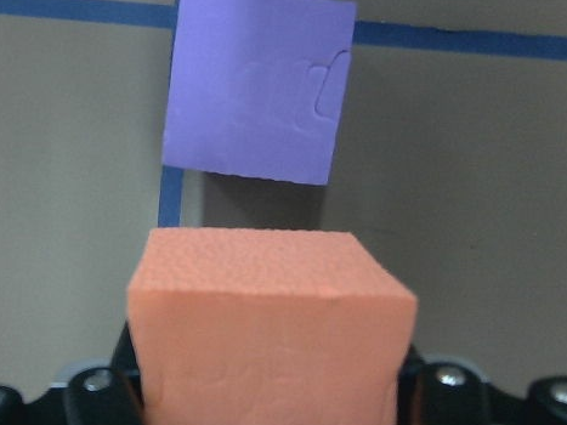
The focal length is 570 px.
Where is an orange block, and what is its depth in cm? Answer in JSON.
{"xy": [272, 335], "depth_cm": 11.6}
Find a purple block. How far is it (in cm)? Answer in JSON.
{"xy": [261, 60], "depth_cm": 18.7}
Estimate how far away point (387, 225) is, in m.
0.255
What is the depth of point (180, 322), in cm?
11.6
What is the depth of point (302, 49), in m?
0.186
